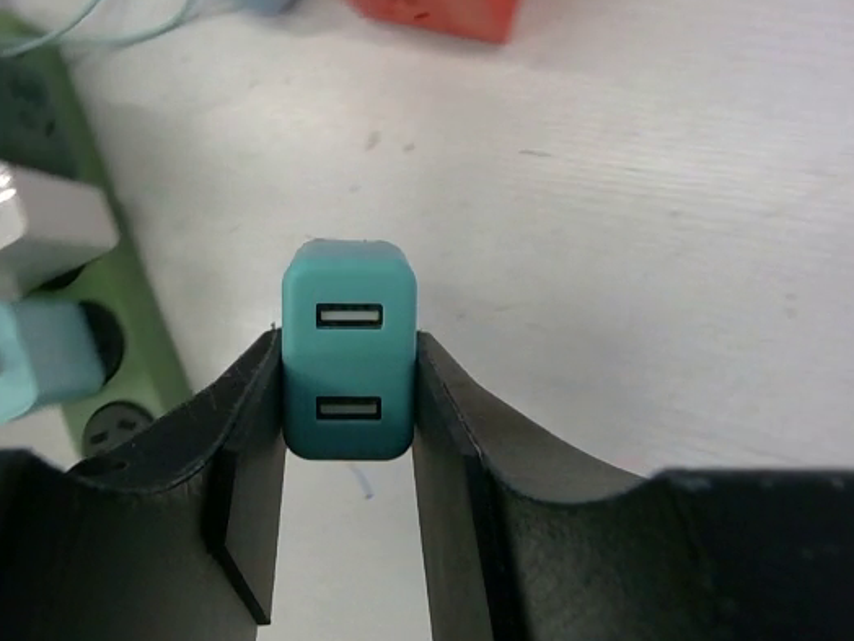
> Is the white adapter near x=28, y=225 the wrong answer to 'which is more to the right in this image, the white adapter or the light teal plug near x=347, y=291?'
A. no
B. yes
B
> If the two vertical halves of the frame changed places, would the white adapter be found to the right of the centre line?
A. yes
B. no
A
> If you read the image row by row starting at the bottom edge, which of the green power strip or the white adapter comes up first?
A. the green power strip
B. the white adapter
A
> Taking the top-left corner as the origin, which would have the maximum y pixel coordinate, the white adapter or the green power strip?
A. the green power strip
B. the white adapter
A
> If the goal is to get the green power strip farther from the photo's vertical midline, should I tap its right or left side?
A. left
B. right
B
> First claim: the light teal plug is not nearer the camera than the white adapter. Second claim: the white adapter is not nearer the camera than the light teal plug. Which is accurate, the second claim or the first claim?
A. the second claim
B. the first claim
A
